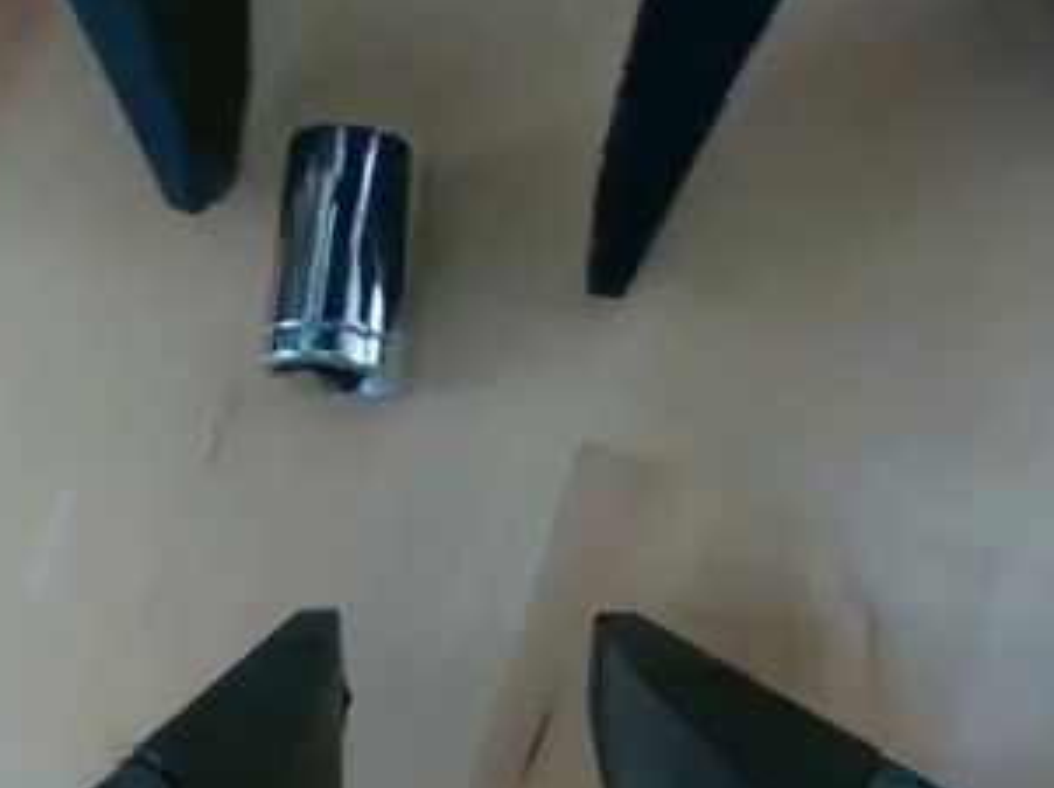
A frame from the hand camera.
Compute the depth of the socket near (x=341, y=253) in camera coordinates.
(A) 266mm
(B) 125mm
(C) 388mm
(D) 183mm
B
Before I do anything, I need to know how wide the socket near (x=341, y=253) is.
15mm
How much does the socket near (x=341, y=253) measure along its longest side?
(A) 29mm
(B) 17mm
(C) 50mm
A
